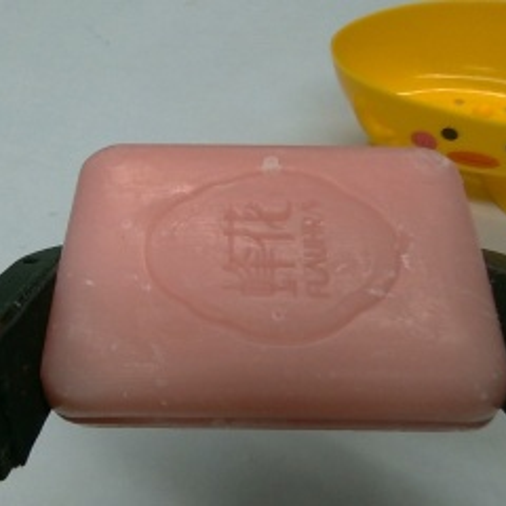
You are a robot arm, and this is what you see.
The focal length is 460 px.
Hey, how wide's the pink soap bar?
Approx. 5.0 centimetres

What's your best estimate of how long the pink soap bar is?
Approx. 7.4 centimetres

